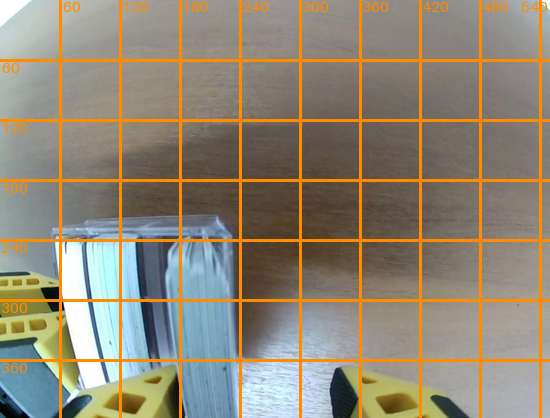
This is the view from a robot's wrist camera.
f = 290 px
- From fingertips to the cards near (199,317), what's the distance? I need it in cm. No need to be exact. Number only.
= 4
